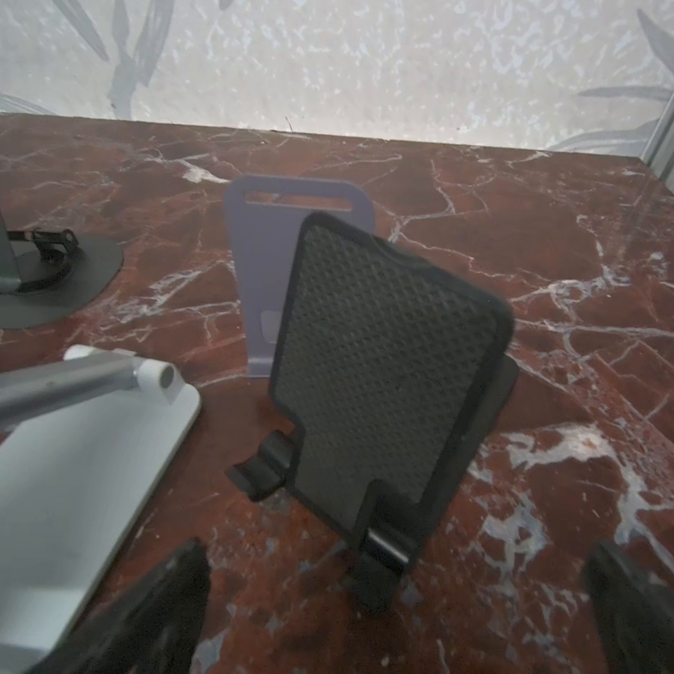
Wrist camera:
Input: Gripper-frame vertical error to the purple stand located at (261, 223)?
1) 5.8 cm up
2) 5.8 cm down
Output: 1
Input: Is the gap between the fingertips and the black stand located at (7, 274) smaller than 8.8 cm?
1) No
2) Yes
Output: 1
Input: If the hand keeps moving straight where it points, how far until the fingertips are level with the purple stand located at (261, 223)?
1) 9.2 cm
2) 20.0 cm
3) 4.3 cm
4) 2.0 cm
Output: 1
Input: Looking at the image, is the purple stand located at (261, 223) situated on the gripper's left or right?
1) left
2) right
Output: 1
